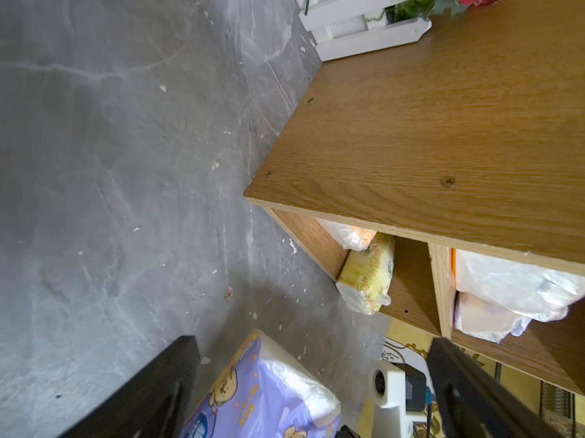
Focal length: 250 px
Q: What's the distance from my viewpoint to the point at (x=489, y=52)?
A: 17.6 cm
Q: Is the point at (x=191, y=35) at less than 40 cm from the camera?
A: Yes
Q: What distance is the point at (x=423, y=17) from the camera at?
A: 21.1 cm
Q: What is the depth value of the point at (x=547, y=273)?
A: 12.6 cm
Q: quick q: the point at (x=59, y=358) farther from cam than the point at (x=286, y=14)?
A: No
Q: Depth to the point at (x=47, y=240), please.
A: 14.3 cm
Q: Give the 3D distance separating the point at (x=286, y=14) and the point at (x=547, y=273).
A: 28.7 cm
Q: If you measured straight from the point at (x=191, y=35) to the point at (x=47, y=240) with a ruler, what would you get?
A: 15.1 cm
